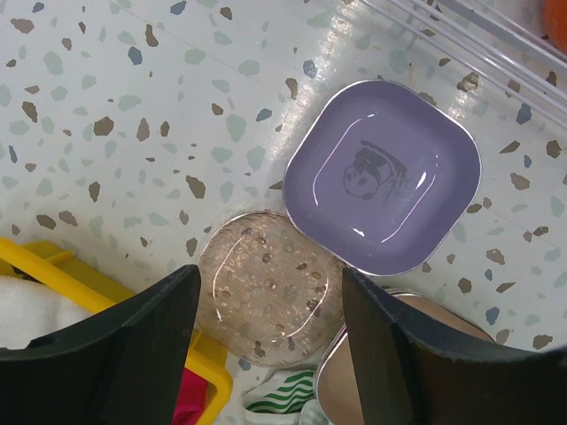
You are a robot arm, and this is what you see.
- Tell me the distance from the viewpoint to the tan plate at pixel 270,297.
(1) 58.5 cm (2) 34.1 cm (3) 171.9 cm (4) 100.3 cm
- 2
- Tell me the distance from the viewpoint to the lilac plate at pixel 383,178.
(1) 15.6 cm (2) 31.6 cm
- 2
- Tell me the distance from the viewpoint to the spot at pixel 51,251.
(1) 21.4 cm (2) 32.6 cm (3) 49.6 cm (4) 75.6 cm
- 2
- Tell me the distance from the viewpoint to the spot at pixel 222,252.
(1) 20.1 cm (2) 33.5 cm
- 2
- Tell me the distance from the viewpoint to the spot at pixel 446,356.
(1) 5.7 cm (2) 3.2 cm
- 1
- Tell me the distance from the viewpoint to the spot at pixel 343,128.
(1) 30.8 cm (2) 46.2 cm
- 1
